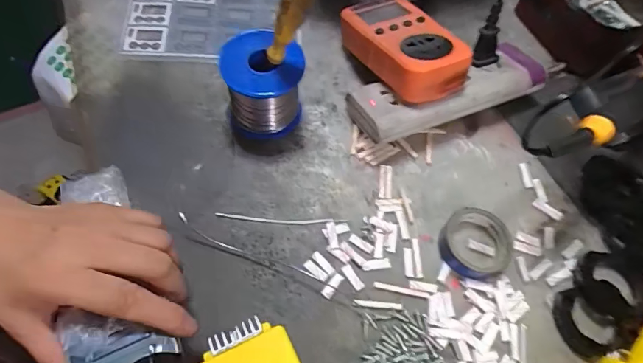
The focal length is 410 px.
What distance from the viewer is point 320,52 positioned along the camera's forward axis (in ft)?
1.308

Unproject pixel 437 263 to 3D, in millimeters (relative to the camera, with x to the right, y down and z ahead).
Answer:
(91, 64, 324)

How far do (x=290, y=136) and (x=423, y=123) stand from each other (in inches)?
4.52

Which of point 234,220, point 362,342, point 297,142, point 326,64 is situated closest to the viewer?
point 362,342

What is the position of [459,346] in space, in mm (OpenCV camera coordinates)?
(99, 119, 296)

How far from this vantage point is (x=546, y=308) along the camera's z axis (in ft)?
1.043

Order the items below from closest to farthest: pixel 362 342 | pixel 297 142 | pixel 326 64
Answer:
pixel 362 342 < pixel 297 142 < pixel 326 64

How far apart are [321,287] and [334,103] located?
168 mm

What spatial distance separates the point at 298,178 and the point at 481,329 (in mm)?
182

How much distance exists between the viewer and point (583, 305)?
12.41 inches

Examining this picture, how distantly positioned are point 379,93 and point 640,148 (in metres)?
0.247

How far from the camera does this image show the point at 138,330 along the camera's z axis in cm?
23.8

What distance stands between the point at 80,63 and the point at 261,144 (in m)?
0.182

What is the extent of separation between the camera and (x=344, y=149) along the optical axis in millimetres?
363

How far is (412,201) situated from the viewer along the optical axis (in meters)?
0.345

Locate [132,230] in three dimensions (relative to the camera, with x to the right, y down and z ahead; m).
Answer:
(-0.119, 0.031, 0.258)

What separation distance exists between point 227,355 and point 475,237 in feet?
0.713

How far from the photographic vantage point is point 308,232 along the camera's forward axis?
32.8 centimetres

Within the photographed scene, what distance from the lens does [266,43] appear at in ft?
1.047

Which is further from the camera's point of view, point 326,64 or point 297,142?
point 326,64

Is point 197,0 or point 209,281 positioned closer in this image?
point 209,281

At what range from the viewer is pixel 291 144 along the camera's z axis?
0.359 m
